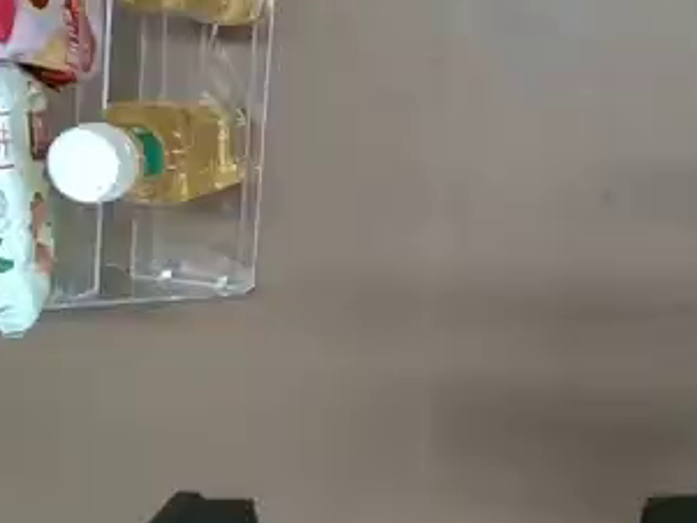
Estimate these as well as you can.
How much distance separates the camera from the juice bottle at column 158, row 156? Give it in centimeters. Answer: 52.1 cm
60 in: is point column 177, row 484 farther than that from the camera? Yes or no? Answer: no
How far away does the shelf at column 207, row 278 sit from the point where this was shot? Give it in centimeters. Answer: 65.3 cm
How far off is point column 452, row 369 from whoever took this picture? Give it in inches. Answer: 24.5 in
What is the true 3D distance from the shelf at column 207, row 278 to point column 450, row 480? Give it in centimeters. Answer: 22.2 cm
